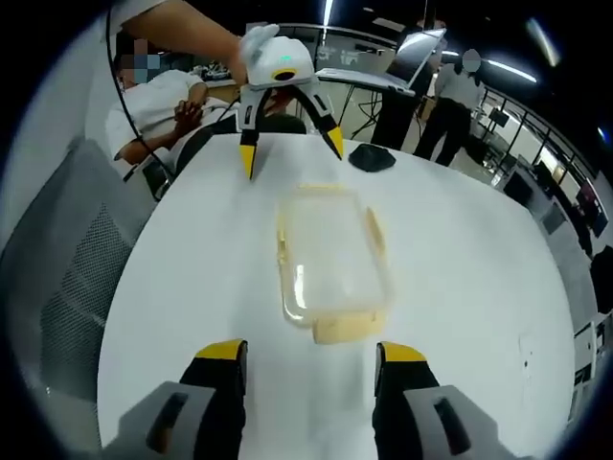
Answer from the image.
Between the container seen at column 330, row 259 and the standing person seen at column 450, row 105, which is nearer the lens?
the container
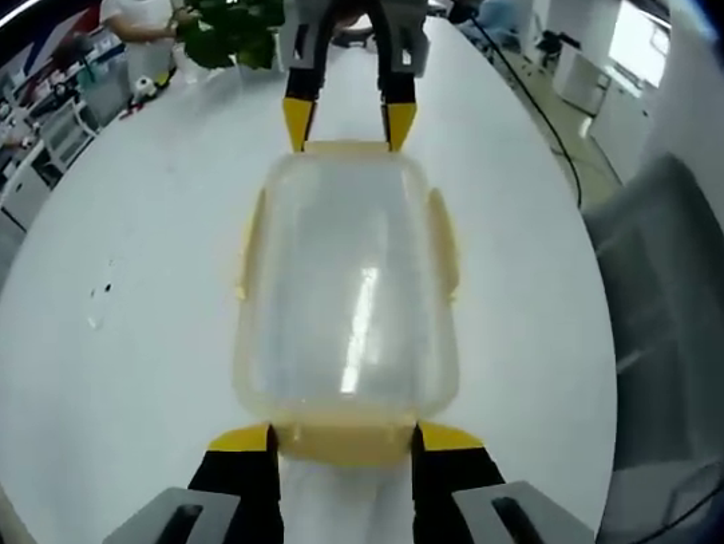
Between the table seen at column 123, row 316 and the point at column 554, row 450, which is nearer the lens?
the point at column 554, row 450
